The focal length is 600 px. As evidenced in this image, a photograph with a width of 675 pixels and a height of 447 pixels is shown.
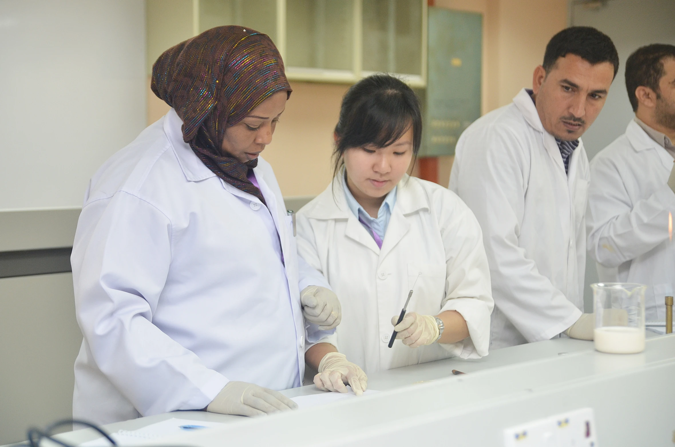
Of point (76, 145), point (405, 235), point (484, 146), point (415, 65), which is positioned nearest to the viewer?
point (405, 235)

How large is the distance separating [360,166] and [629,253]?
108cm

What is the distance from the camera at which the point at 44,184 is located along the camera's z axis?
244cm

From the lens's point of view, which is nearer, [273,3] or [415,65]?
[273,3]

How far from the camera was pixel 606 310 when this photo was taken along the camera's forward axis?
105 cm

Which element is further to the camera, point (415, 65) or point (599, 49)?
point (415, 65)

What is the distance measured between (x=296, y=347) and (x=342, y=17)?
2329mm

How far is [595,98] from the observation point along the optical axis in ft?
6.16

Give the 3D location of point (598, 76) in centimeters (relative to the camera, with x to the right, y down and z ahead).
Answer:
(79, -45, 183)

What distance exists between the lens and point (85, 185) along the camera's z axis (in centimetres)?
252

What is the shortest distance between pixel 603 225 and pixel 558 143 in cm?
37

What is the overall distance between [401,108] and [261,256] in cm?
55

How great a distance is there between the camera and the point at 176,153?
1.21 m

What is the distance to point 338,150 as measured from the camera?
1.59 metres

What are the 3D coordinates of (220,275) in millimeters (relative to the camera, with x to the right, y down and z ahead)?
(-227, 100, 1164)

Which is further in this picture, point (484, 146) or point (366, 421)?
point (484, 146)

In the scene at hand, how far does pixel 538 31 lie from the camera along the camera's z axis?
12.6ft

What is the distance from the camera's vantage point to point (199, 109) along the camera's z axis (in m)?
1.15

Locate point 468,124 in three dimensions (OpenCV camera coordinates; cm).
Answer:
(81, -61, 373)

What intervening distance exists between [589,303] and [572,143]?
633 mm

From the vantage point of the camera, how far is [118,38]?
2598 mm

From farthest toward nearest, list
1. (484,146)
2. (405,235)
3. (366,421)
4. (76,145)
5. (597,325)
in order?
(76,145) → (484,146) → (405,235) → (597,325) → (366,421)

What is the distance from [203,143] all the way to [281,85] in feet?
0.67
